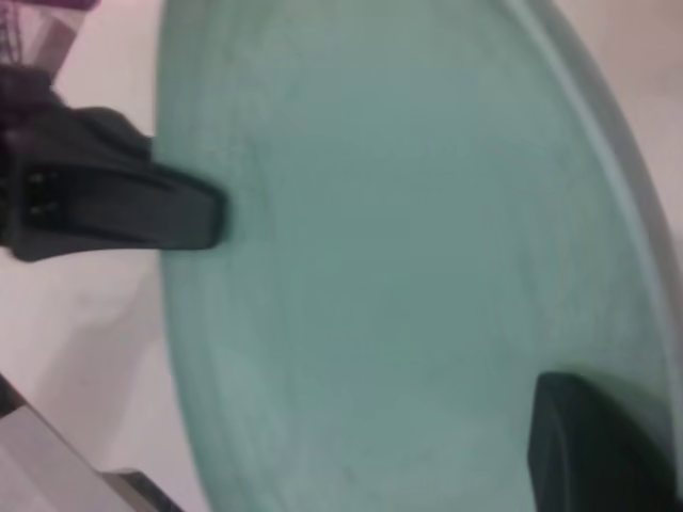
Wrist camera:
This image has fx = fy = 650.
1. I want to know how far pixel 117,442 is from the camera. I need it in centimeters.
approximately 52.1 centimeters
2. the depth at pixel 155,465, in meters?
approximately 0.485 meters
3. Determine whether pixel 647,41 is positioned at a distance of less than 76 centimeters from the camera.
yes
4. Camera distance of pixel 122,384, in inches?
approximately 21.4 inches
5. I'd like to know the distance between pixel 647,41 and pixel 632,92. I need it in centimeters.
approximately 3.1 centimeters
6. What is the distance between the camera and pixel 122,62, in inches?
approximately 27.2 inches
